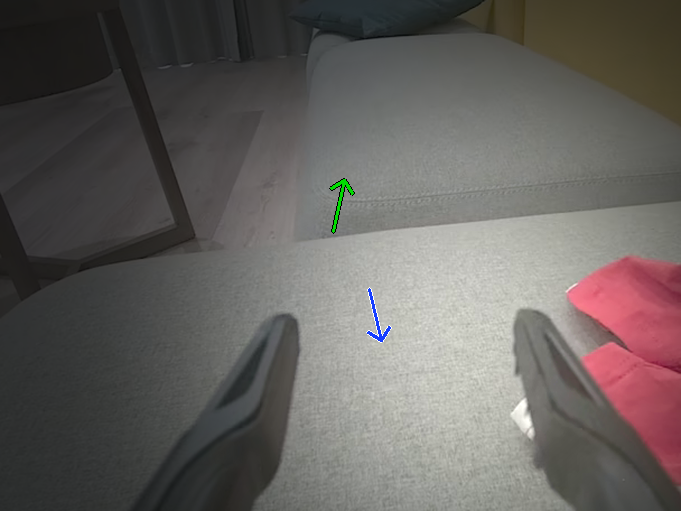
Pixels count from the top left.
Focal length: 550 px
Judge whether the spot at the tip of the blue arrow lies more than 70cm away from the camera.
no
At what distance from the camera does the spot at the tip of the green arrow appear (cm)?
~68cm
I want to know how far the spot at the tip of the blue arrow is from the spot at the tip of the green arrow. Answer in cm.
~38cm
